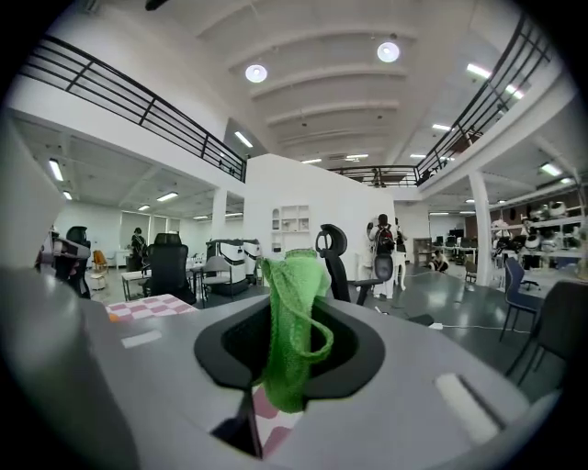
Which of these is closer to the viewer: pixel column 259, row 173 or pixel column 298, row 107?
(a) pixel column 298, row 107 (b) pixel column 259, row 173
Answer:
b
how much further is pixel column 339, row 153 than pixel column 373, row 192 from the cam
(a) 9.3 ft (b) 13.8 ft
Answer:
b
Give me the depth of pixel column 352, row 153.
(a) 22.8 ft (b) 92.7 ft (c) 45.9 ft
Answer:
a
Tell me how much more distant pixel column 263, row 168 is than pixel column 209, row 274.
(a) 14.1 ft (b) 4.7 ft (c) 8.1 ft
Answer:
b
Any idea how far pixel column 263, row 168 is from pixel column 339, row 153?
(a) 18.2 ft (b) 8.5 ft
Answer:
a
